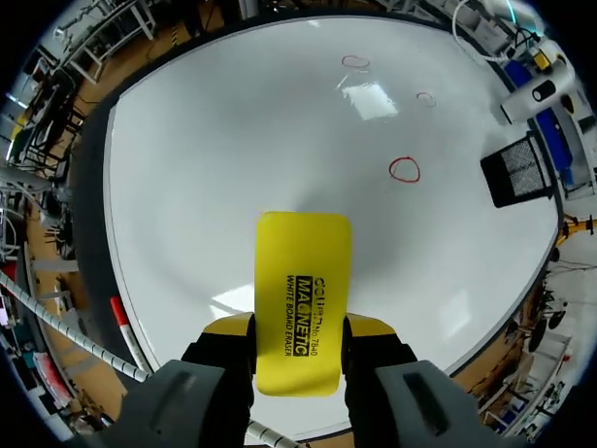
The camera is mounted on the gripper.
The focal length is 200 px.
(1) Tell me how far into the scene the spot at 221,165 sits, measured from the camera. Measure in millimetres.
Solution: Approx. 187 mm.
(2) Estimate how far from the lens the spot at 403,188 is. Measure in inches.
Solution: Approx. 7.2 in.
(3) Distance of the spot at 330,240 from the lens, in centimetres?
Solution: Approx. 9.4 cm.
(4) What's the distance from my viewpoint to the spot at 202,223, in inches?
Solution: Approx. 7.1 in.
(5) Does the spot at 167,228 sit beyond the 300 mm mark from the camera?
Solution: No.
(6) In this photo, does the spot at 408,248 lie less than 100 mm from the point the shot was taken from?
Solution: No.
